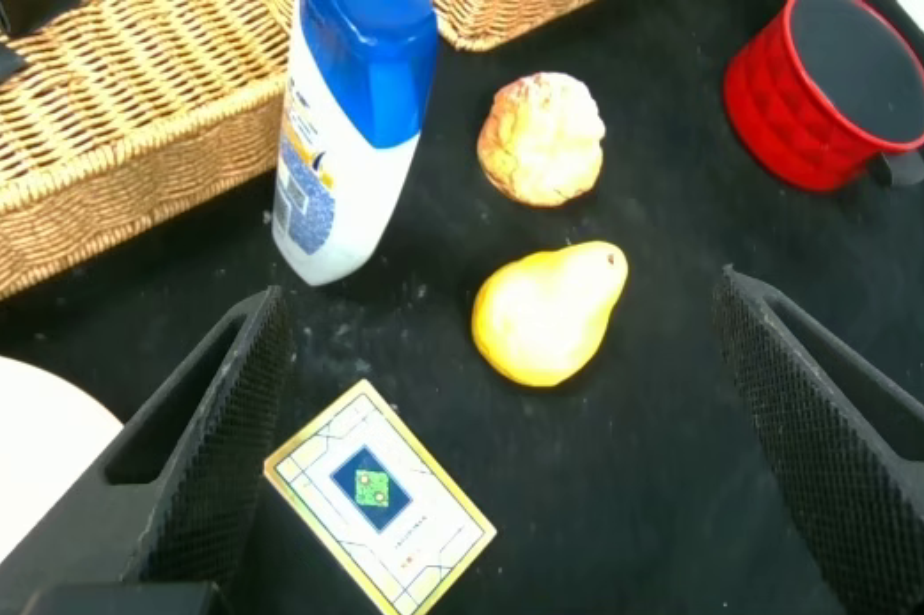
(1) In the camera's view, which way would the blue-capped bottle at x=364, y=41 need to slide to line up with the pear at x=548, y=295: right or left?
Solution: Right
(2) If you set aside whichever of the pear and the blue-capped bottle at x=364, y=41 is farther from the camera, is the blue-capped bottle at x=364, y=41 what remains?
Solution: Yes
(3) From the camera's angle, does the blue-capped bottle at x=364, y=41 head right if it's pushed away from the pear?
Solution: No
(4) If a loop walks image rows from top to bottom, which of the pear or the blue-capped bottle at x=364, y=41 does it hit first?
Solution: The blue-capped bottle
